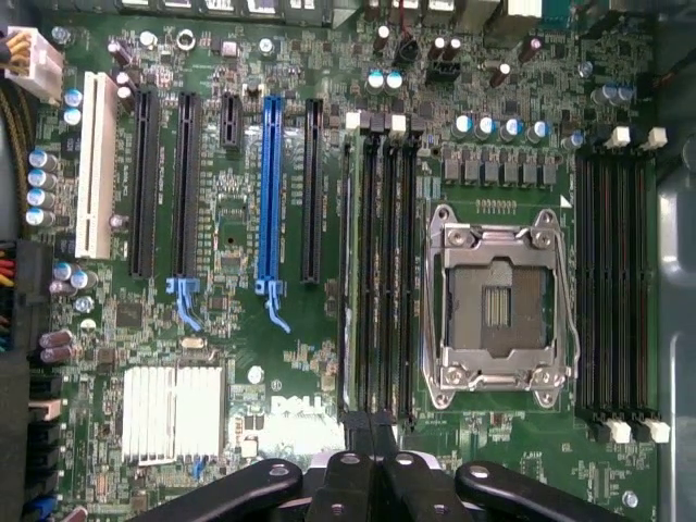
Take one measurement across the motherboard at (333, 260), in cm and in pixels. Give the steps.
Actual size ≈ 30.8 cm
Edge pixels: (55, 261), (655, 260)
Size in the image = √((655 − 55)² + (261 − 260)²) = 600 px
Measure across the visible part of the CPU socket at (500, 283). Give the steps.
Actual size ≈ 8.4 cm
Edge pixels: (500, 226), (500, 390)
Size in the image = 390 − 226 = 164 px
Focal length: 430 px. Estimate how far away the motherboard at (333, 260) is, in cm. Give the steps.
Depth = focal length × actual size / size in the image = 430 × 30.8 / 600 = 22.1 cm
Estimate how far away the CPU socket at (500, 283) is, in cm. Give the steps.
Depth = focal length × actual size / size in the image = 430 × 8.4 / 164 = 22.0 cm
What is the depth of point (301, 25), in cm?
22.0
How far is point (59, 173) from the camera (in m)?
0.207
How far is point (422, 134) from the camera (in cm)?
20.6
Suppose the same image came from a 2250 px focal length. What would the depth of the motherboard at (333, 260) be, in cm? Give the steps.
Depth = focal length × actual size / size in the image = 2250 × 30.8 / 600 = 115.5 cm
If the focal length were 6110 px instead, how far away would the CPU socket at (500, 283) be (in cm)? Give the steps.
Depth = focal length × actual size / size in the image = 6110 × 8.4 / 164 = 313.0 cm
